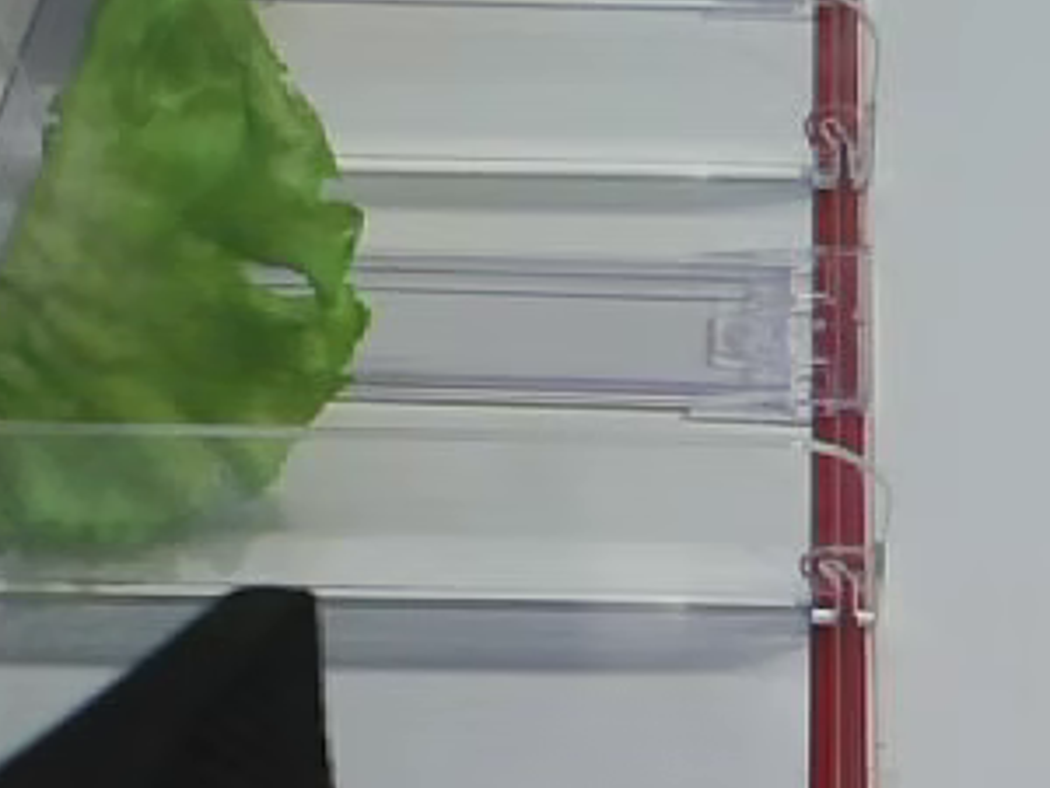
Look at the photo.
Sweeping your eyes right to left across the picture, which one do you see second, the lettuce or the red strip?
the lettuce
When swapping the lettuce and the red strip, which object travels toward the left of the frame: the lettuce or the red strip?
the red strip
